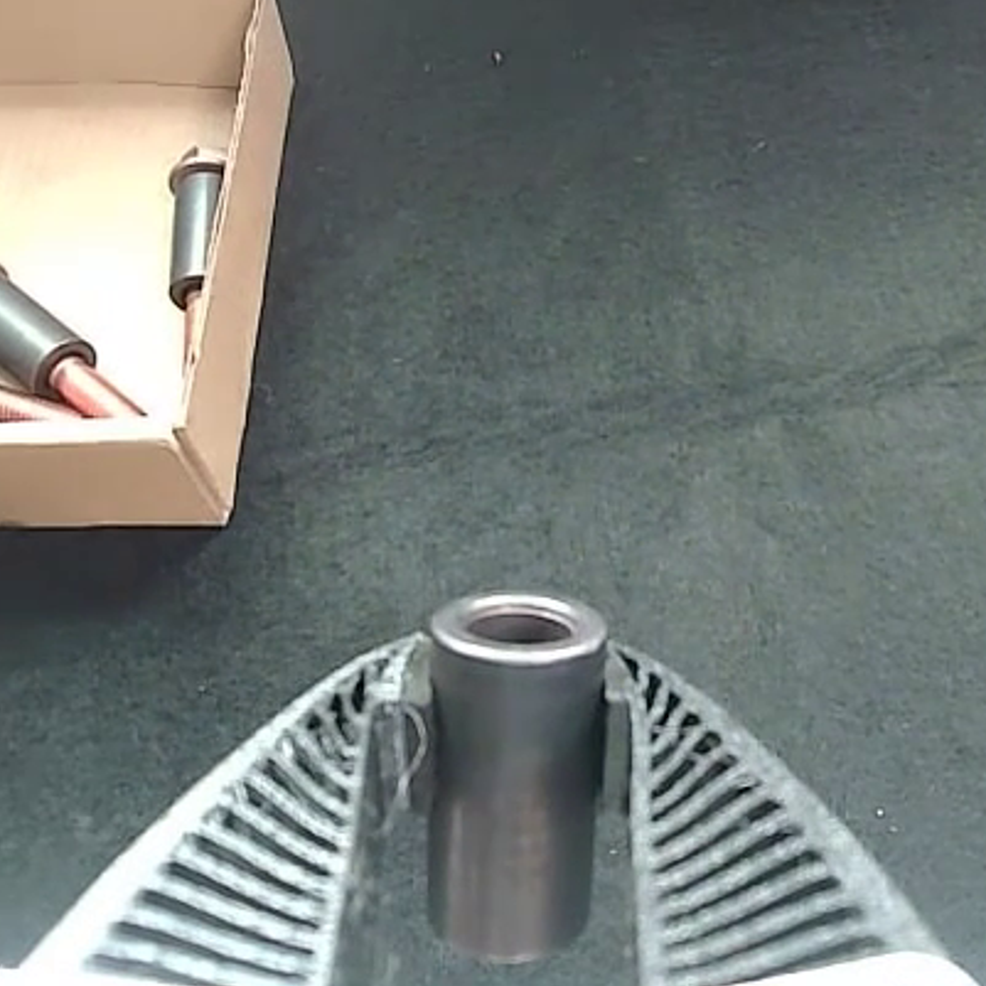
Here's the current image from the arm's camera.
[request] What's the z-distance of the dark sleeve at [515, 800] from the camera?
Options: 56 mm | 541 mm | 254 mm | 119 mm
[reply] 119 mm
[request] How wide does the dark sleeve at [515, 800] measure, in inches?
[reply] 0.7 in.
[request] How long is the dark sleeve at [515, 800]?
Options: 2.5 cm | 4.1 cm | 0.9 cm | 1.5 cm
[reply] 4.1 cm
